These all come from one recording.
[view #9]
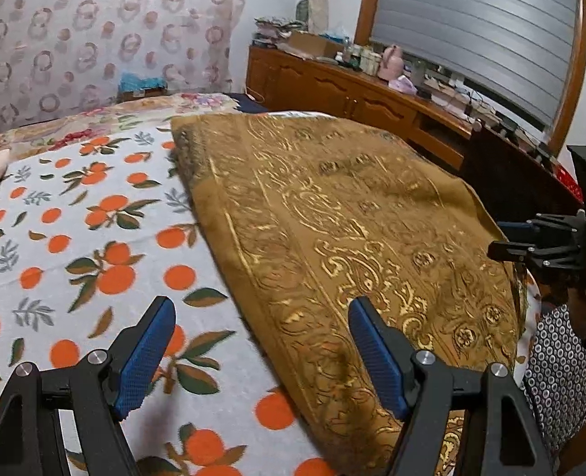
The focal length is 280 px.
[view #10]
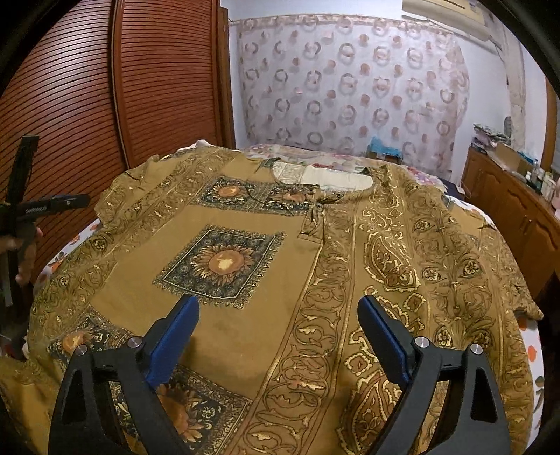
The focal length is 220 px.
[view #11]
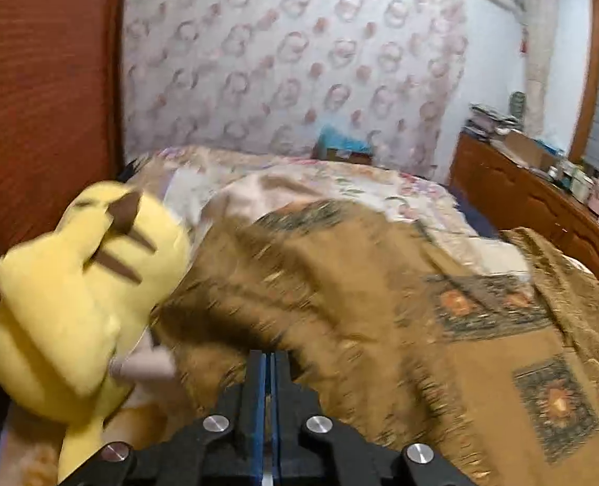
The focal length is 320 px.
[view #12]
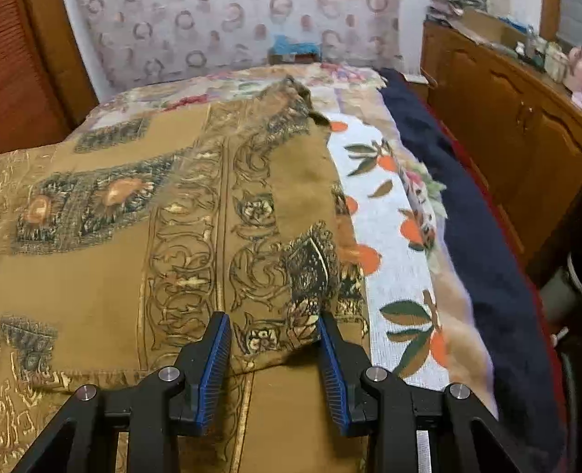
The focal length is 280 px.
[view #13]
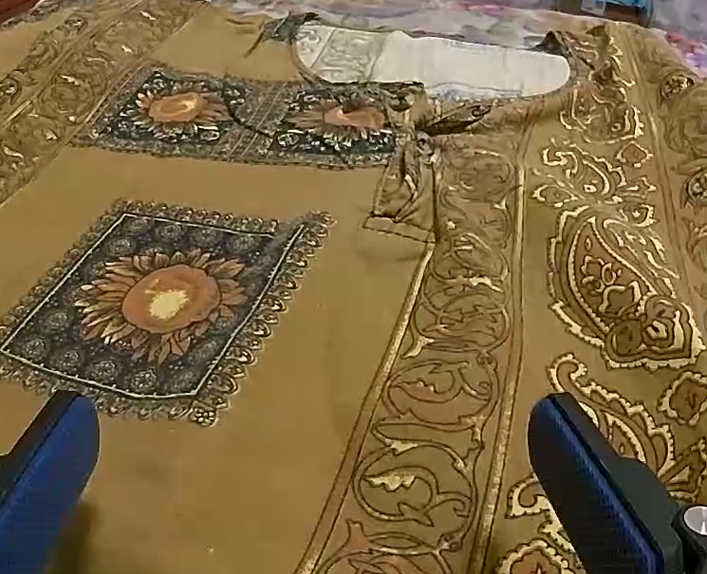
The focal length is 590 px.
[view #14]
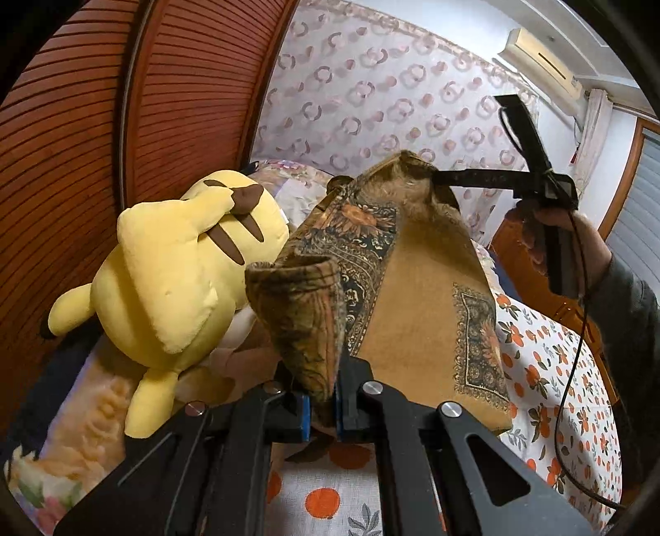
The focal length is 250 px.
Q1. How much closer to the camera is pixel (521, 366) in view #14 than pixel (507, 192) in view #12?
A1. 0.76 m

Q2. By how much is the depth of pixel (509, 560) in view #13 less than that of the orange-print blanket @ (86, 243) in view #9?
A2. 0.04 m

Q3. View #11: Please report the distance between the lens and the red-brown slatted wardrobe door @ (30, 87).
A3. 0.47 m

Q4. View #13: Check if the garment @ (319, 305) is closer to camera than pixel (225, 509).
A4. Nope

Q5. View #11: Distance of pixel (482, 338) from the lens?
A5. 0.25 m

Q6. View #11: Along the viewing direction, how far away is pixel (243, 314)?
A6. 0.17 m

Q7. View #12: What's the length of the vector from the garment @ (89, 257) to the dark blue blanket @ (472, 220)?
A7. 0.65 m

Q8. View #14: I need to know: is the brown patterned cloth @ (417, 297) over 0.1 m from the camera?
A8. Yep

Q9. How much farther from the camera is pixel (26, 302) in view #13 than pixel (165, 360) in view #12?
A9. 0.08 m

